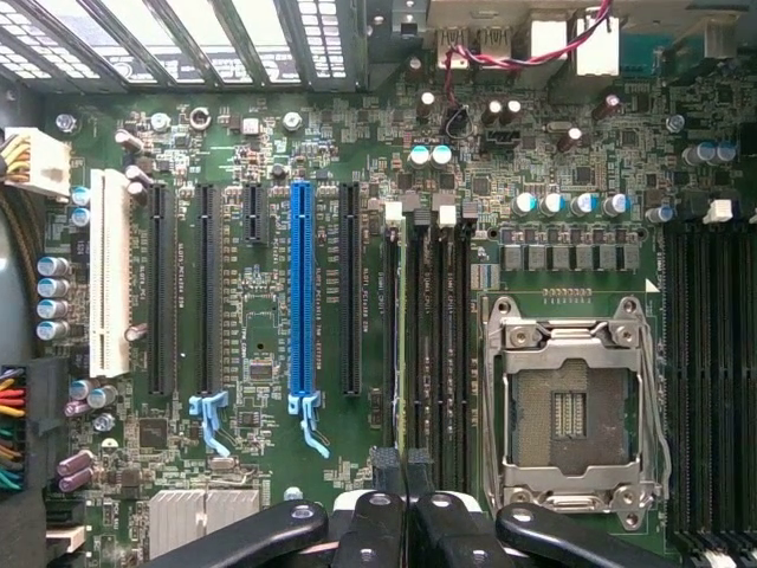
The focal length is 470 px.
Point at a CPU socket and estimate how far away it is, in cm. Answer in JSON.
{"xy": [569, 408], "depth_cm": 20.3}
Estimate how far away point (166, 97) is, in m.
0.206
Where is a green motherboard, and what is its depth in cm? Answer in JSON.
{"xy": [261, 472], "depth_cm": 20.4}
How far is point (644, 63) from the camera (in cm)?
20.4
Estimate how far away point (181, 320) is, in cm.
20.4
